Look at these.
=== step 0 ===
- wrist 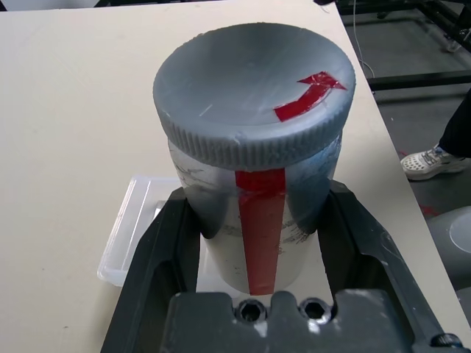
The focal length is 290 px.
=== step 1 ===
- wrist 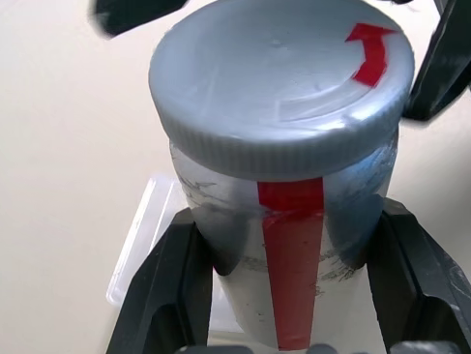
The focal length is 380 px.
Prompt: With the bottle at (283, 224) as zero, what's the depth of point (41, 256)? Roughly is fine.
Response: 7 inches

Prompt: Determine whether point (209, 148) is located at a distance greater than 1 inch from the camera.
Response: Yes

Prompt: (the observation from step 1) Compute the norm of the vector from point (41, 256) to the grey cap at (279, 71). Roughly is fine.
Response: 10 inches

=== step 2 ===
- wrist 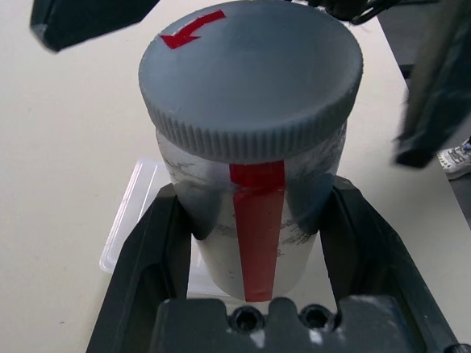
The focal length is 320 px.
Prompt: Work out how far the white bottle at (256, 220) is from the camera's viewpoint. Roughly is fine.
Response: 3 inches

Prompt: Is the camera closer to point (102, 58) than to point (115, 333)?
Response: No

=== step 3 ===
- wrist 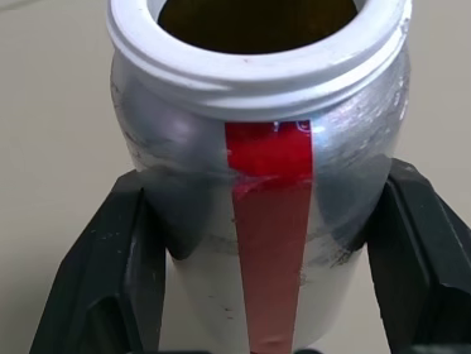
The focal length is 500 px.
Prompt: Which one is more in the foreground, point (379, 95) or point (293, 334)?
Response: Point (379, 95)

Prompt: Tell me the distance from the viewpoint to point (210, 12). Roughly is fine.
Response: 4 inches

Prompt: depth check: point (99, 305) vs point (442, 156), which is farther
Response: Point (442, 156)

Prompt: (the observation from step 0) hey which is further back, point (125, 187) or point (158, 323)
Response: Point (125, 187)

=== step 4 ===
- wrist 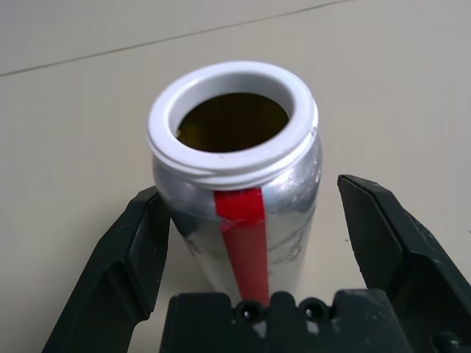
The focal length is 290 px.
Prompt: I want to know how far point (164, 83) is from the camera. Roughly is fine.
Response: 11 inches

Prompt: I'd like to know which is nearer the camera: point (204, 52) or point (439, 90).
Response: Point (439, 90)

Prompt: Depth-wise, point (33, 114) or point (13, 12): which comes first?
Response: Point (33, 114)

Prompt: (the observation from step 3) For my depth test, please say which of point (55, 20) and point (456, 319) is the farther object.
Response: Point (55, 20)

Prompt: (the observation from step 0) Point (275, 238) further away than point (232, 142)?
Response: Yes

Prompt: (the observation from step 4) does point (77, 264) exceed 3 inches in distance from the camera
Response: Yes

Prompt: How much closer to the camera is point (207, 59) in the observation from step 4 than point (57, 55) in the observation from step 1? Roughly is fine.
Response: 6 inches

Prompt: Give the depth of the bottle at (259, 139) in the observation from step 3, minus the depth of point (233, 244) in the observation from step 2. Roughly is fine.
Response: -1 inch

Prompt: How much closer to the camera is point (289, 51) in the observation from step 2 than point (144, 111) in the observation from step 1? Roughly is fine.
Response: 12 inches

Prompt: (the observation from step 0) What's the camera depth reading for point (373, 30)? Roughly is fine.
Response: 76 inches

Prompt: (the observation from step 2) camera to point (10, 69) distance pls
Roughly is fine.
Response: 16 inches

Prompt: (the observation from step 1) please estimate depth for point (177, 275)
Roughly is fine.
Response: 3 inches

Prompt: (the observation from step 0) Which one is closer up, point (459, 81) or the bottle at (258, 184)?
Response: The bottle at (258, 184)

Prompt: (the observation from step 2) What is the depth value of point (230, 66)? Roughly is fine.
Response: 3 inches

